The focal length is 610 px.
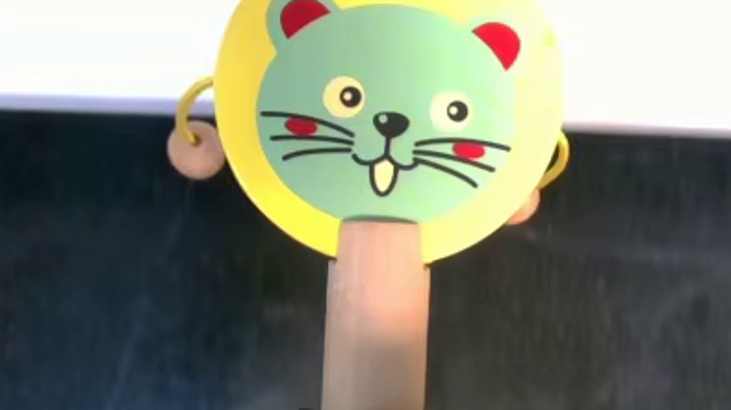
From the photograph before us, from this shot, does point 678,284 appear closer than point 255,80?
No

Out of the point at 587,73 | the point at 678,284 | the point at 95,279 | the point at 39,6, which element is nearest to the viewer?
the point at 39,6

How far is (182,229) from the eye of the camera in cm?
25.2

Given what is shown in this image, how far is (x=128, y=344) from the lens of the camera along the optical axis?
0.785 feet

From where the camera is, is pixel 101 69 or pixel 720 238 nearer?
pixel 101 69

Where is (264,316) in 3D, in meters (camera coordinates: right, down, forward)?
(-0.042, 0.047, 0.251)

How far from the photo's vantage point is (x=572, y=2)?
0.674ft

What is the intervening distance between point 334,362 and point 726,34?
0.668 feet

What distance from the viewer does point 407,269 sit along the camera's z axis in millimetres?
86

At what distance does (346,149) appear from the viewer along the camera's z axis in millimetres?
87

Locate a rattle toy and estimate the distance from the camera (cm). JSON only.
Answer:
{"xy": [392, 110], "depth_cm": 8.6}

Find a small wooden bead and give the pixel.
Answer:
[192, 149]

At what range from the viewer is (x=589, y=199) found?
0.961 feet

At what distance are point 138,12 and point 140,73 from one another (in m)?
0.018

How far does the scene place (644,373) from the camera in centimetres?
28.1

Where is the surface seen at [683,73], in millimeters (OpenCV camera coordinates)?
(109, -45, 209)

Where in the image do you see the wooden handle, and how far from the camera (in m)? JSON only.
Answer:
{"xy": [373, 344], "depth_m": 0.084}

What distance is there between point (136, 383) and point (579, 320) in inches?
7.72

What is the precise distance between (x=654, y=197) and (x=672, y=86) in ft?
0.352

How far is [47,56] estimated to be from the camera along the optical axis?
16.6 centimetres
